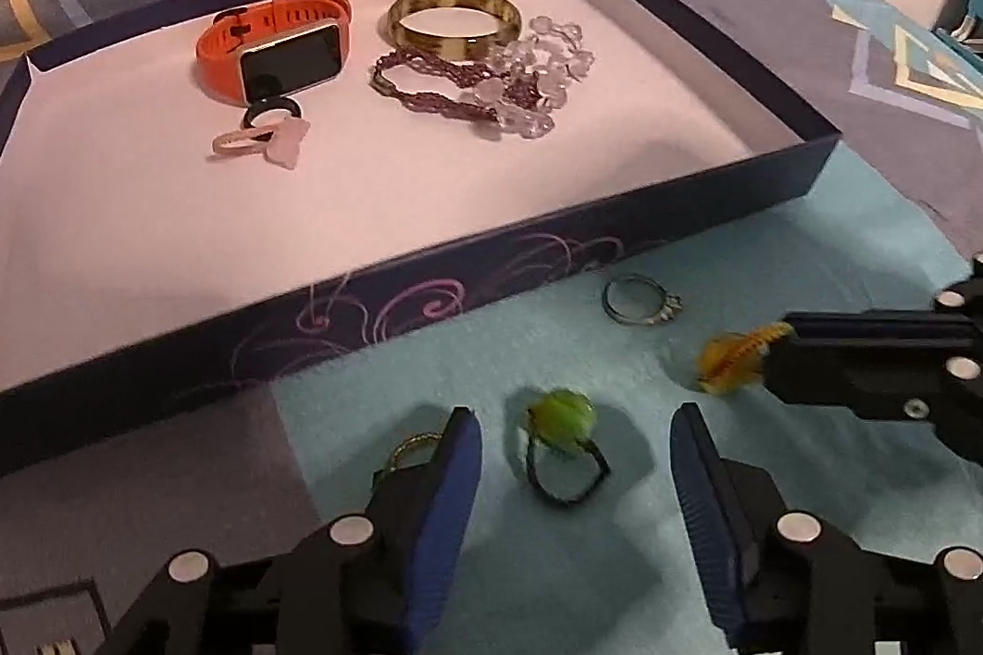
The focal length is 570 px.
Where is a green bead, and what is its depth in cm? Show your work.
Pixel: (564, 420)
Edges: (533, 403), (591, 432)
Span in the image = sqrt((591 - 533)^2 + (432 - 403)^2) = 65 px
True span: about 1.4 cm
Depth = focal length * true span / span in the image = 570 * 1.4 / 65 = 12.3 cm
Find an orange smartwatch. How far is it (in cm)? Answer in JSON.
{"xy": [286, 43], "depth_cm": 17.6}
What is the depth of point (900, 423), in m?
0.151
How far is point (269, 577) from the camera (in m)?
0.066
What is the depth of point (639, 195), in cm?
14.8
